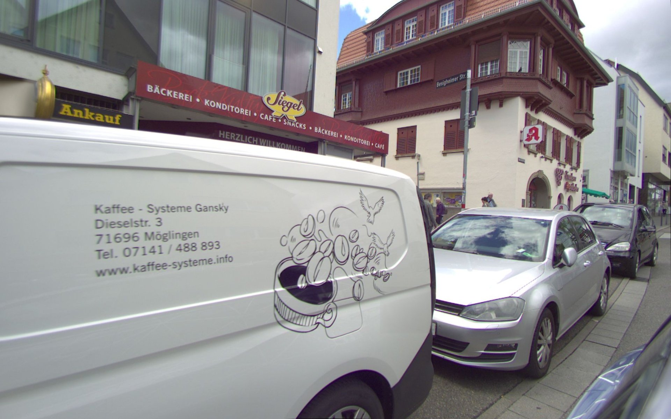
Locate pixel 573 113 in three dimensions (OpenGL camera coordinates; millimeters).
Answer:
(13398, 4890, -19167)

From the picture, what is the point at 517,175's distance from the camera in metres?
15.2

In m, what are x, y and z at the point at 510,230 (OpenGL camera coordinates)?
(2.96, -0.41, -5.72)

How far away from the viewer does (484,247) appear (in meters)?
5.04

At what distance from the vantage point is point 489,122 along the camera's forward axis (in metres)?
16.2

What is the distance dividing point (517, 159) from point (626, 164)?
54.3 ft

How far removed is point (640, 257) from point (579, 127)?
1559 centimetres

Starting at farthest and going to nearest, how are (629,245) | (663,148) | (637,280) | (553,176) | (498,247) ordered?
(663,148) > (553,176) > (629,245) > (637,280) > (498,247)

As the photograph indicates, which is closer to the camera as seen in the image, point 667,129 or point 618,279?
point 618,279

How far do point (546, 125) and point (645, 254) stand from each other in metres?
10.8

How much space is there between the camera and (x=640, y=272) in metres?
7.44

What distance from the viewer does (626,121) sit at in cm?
2532

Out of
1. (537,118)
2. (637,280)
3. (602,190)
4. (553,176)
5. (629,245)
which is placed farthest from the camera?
(602,190)

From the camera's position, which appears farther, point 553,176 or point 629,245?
point 553,176

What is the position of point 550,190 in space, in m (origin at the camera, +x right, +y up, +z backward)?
(11.23, 0.73, -17.74)

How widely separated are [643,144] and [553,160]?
2229 centimetres

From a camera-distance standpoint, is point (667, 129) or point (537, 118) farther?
point (667, 129)

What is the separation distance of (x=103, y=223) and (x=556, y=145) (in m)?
21.1

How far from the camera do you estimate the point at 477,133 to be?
16.6 metres

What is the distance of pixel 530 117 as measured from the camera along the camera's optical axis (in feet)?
52.2

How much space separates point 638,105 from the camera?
2691 centimetres

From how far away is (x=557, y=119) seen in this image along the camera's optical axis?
1806 cm

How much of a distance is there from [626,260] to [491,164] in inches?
367
